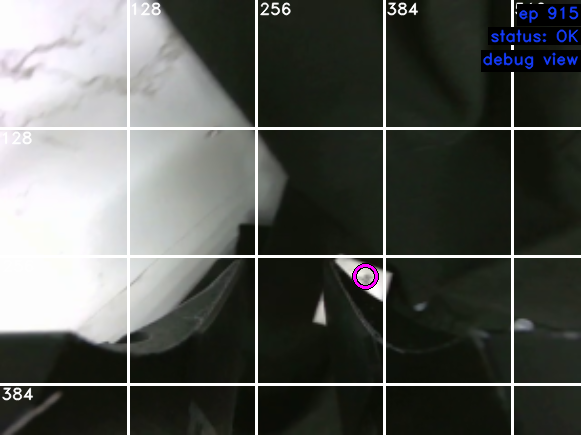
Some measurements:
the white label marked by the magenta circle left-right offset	Right by 3.7 centimeters.
